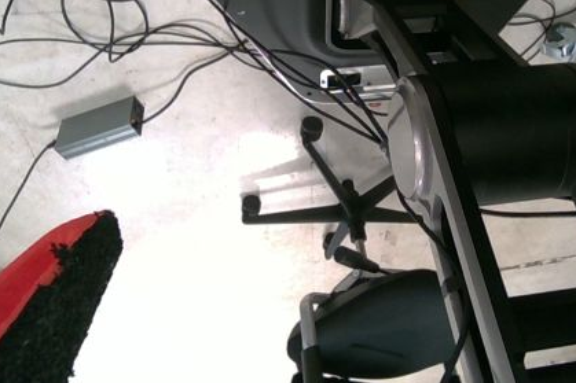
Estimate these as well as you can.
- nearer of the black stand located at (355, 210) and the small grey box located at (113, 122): the small grey box
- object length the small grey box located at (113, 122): 22.2 centimeters
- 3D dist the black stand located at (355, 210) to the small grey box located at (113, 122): 71.7 centimeters
